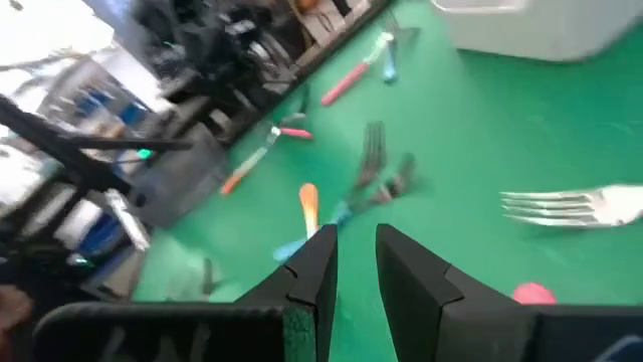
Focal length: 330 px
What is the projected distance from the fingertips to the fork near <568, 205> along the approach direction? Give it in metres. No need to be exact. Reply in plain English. Ignoring sideways offset, the fork near <568, 205> is ahead of the fingertips along the approach axis by 0.09 m.
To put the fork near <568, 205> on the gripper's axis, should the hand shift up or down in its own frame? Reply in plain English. In the gripper's frame, the vertical direction toward the fork near <568, 205> is down.
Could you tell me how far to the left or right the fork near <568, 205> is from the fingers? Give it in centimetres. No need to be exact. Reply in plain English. With respect to the gripper tips, the lateral displacement of the fork near <568, 205> is 14 cm right.
